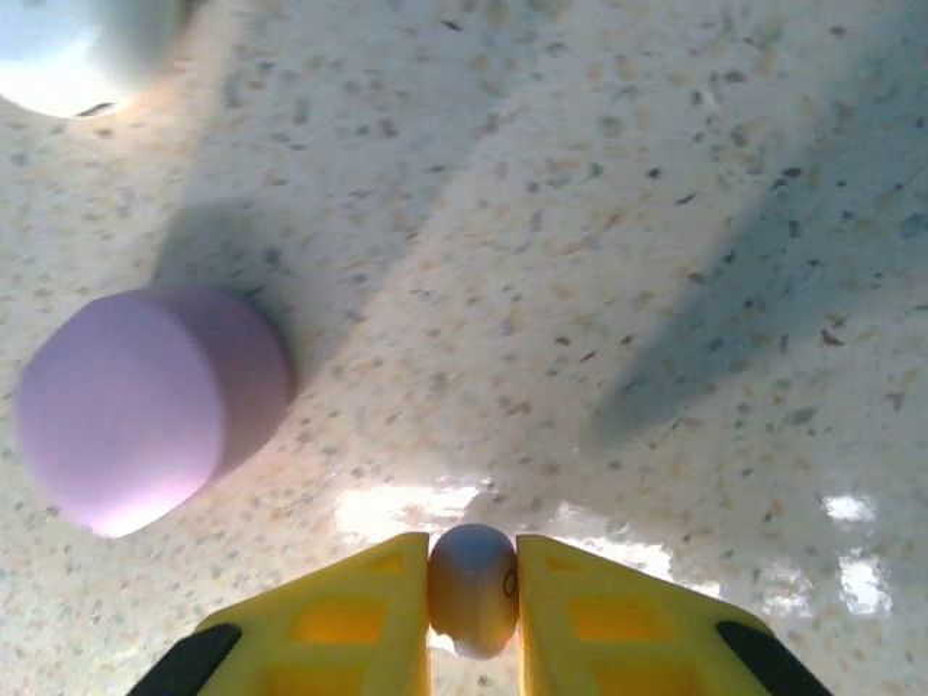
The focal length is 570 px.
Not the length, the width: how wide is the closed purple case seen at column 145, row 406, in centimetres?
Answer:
3.8 centimetres
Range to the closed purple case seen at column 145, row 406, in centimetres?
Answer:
9.9 centimetres
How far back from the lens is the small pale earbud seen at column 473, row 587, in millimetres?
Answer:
84 millimetres
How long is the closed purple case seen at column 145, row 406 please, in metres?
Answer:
0.058 metres
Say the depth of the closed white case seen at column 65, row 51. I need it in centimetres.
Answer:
9.5 centimetres
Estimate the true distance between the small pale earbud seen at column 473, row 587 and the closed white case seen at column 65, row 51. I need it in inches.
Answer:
4.4 inches
